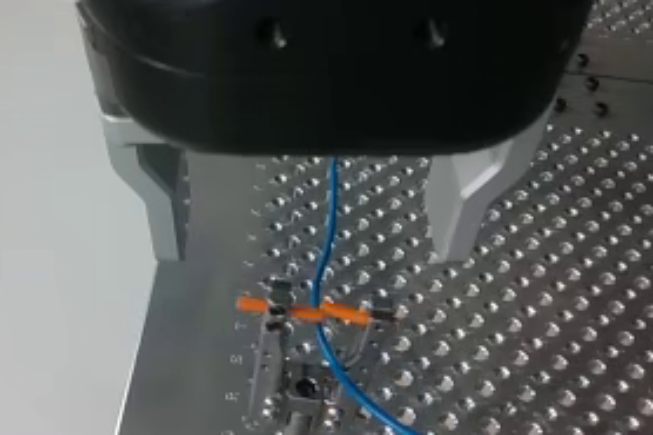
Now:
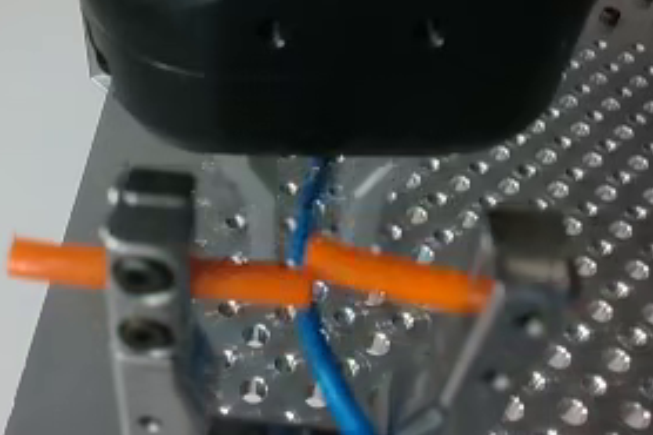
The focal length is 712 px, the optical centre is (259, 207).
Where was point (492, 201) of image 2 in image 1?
[484, 249]
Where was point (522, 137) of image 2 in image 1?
[510, 203]
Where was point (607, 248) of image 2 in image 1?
[561, 288]
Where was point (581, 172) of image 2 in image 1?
[549, 231]
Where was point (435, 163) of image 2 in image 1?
[443, 225]
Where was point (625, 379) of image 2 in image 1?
[565, 377]
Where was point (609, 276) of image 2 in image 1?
[560, 308]
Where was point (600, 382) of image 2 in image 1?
[548, 379]
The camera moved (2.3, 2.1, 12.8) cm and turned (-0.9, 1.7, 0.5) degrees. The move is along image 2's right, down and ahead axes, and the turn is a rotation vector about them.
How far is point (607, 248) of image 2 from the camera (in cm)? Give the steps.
Match in image 1: (561, 288)
Lens distortion: small
Corrected for the turn = (561, 288) rotated by (0.9, -1.7, -0.5) degrees = (537, 273)
Shift in x = 537 - 607 = -70 px
Pixels from centre = 537 - 259 = 278 px
Depth = (focal length * move right - pixels from centre * move ahead) / shift = (712 * 2.3 - 278 * 12.8) / (-70) = (1637.6 - 3558.4) / (-70) = -1920.8 / (-70) = 27.4 cm
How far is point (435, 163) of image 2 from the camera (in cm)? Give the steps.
Match in image 1: (443, 225)
Lens distortion: small
Corrected for the turn = (443, 225) rotated by (0.9, -1.7, -0.5) degrees = (421, 212)
Shift in y = 212 - 163 = 49 px
Pixels from centre = 212 - 207 = 5 px
Depth = (focal length * move down - pixels from centre * move ahead) / shift = (712 * 2.1 - 5 * 12.8) / 49 = (1495.2 - 64) / 49 = 1431.2 / 49 = 29.2 cm
